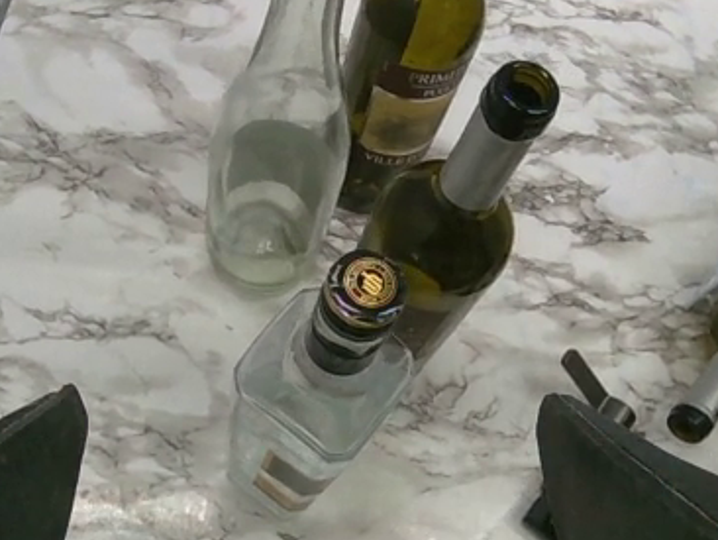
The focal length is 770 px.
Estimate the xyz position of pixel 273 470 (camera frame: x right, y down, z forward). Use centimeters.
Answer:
(-4.5, 10.5, 39.5)

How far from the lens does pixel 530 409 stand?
0.559 meters

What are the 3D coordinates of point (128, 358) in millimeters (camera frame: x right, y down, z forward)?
(-156, 60, 515)

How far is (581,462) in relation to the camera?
4.84 inches

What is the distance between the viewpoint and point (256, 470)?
42.4 cm

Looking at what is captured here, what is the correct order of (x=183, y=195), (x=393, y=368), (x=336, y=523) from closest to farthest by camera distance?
(x=393, y=368), (x=336, y=523), (x=183, y=195)

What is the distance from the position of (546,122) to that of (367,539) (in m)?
0.309

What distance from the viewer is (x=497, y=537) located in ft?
1.677

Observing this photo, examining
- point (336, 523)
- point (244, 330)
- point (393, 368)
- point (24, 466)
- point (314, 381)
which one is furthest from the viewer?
point (244, 330)

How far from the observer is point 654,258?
2.104 feet

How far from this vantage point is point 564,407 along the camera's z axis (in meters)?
0.135

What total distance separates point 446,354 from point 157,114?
29.1 centimetres

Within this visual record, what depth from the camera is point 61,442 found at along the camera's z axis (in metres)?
0.135

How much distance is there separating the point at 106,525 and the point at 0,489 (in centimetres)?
39.1

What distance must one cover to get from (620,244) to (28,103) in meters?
0.484

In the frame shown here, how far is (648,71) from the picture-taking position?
2.418ft

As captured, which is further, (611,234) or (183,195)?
(611,234)

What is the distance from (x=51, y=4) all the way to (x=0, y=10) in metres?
0.041

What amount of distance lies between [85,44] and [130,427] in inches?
12.57

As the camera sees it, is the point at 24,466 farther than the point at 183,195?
No

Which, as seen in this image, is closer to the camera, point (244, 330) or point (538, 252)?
point (244, 330)

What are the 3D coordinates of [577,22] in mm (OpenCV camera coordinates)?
(208, -235, 747)

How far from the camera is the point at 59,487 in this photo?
0.439ft
